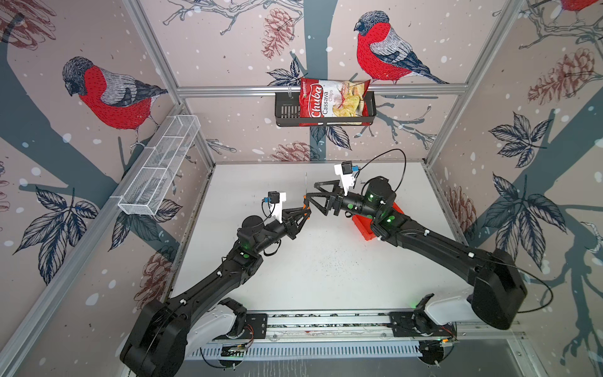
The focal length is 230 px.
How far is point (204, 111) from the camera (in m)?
1.044
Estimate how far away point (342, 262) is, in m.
0.887
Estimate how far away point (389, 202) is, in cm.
55.4
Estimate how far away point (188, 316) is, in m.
0.438
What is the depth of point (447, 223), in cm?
100.7
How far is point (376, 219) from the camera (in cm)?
59.3
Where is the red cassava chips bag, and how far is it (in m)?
(328, 99), 0.888 m
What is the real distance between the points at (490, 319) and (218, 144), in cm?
120.1
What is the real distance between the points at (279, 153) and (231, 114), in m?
0.313
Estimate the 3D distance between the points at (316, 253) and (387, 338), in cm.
36.0
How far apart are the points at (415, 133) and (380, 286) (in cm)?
75.2
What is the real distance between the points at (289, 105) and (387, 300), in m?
0.835
